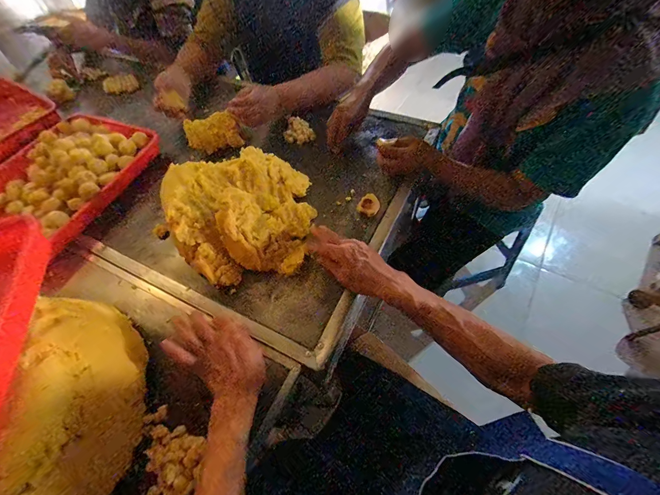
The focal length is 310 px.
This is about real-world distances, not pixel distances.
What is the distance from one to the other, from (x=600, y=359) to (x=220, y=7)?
203.7 centimetres

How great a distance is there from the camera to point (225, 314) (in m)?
0.51

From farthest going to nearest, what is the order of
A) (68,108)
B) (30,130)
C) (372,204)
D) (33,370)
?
(68,108)
(30,130)
(372,204)
(33,370)

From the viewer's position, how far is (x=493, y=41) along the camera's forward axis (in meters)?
0.57

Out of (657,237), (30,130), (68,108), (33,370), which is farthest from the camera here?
(657,237)

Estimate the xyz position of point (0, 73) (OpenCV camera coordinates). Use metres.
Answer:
(-0.998, -0.527, 0.935)

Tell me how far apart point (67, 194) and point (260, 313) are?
492mm

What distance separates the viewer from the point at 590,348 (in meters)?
1.43

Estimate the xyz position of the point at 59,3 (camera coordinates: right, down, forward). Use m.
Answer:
(-1.281, -1.153, 1.462)

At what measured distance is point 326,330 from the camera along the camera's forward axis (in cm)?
48.4

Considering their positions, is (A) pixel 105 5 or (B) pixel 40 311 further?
(A) pixel 105 5

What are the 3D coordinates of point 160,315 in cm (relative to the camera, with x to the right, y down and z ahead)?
(-28.4, 11.4, 51.9)

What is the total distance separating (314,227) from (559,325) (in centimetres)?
145.4

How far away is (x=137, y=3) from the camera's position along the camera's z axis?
0.91 m

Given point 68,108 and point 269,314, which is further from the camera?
point 68,108

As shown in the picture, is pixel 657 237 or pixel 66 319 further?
pixel 657 237

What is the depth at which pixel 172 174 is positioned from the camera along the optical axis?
52.0 centimetres

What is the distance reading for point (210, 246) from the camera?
522 millimetres

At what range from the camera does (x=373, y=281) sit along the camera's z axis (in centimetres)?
48.0

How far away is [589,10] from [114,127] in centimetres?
89.9

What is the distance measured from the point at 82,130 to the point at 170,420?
725 millimetres

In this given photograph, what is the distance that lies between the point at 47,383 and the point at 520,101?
85.1 cm

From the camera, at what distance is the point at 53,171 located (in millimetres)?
679
